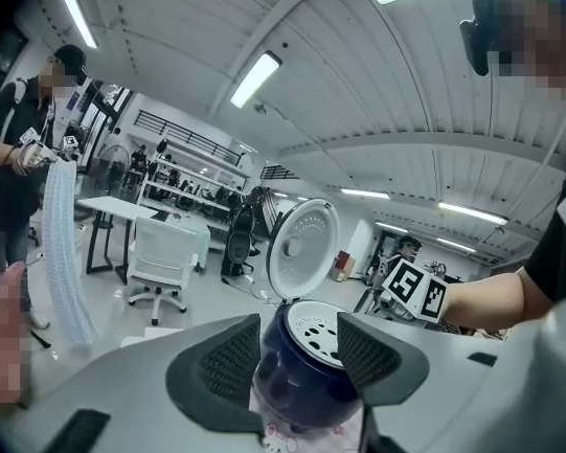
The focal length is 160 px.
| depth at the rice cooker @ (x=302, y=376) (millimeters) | 190 |
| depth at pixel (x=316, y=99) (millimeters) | 1861 |
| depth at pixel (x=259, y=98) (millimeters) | 1938 |
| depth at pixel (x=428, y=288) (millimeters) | 153 |
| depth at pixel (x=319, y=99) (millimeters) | 1844 |
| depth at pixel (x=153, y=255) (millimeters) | 1021 |
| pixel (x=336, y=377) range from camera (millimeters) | 175 |
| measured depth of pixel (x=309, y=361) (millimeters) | 201 |
